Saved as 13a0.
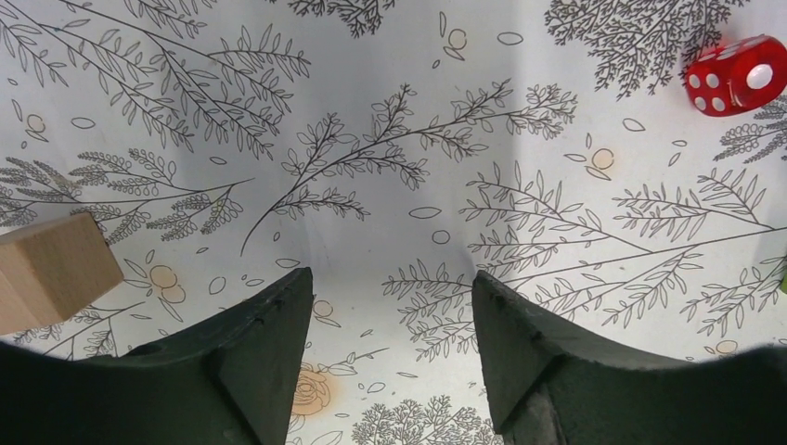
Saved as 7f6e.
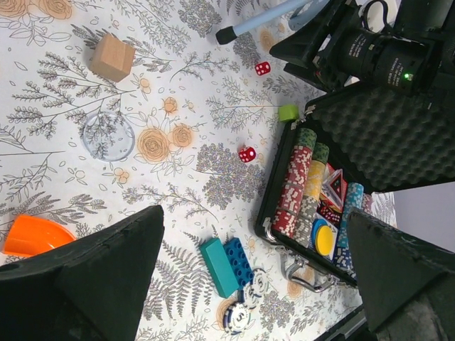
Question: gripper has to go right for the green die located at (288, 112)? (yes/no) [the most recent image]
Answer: yes

